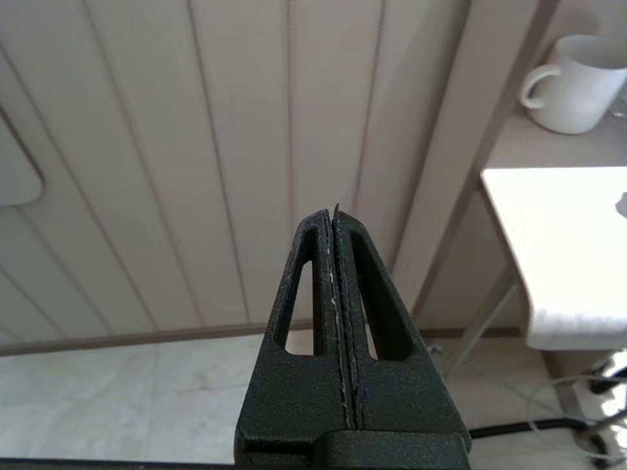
Operator: Point column 2, row 318 — depth, in m? Format: JSON
Robot: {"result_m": 0.981}
Operator: For this image, determine the depth of point column 618, row 390. Report lengths in m. Format: JSON
Robot: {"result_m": 1.039}
Operator: How much farther from the camera is point column 267, row 299 than point column 624, row 245, in m? Format: JSON
Robot: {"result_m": 0.576}
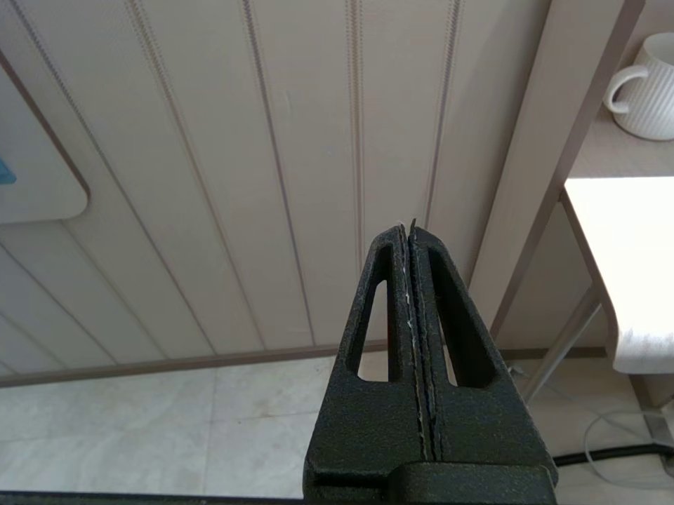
Operator: Point column 253, row 361 — depth, in m? Format: JSON
Robot: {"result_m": 1.144}
Operator: For this image, determine the depth of point column 637, row 485. Report lengths in m. Format: JSON
Robot: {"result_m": 0.953}
Operator: How much farther from the camera is point column 53, row 467 than point column 319, row 277, in m? Format: JSON
Robot: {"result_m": 0.142}
